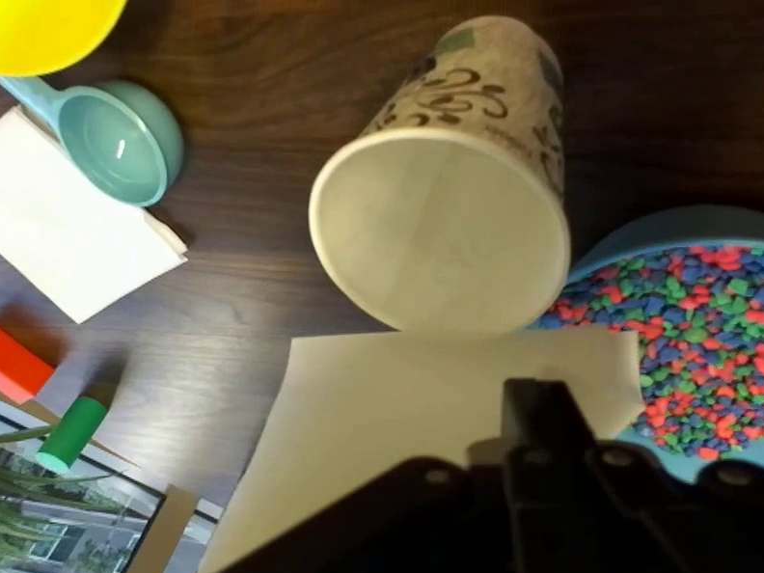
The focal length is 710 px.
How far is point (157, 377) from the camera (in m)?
0.553
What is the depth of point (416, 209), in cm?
24.0
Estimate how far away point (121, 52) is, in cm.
34.4
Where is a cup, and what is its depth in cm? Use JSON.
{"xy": [440, 232], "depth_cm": 24.4}
